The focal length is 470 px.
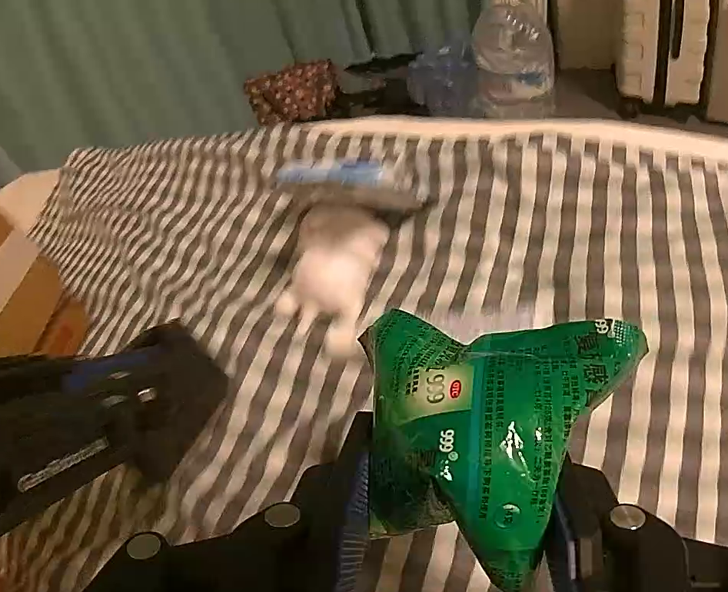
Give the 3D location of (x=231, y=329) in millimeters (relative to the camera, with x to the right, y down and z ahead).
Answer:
(-83, 20, 286)

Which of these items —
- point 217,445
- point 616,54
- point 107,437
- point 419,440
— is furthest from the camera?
point 616,54

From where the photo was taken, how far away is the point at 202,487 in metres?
0.23

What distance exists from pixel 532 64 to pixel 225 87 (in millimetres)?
896

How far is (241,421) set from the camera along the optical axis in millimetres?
246

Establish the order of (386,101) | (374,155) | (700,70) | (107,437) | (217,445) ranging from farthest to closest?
(386,101), (700,70), (374,155), (217,445), (107,437)

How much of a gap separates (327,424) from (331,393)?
0.056ft

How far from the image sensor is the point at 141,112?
1.06m

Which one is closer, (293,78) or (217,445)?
(217,445)

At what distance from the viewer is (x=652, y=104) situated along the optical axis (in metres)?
1.21

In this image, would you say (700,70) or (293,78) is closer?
(700,70)

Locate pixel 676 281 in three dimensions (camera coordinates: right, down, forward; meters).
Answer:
(0.157, -0.008, 0.203)

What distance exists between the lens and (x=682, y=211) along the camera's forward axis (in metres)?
0.22

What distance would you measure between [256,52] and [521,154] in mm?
1512

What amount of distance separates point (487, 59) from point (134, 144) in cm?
99.4

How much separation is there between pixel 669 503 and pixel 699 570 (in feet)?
0.42

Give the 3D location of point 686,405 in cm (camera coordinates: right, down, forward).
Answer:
(14.2, 5.0, 17.2)

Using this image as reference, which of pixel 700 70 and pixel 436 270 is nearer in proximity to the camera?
pixel 436 270

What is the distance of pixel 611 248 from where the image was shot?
0.23 metres

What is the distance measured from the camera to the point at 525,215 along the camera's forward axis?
262mm

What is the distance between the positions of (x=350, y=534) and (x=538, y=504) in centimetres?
3.6

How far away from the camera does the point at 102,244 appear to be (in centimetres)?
41.5

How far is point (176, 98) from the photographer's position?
3.748 ft
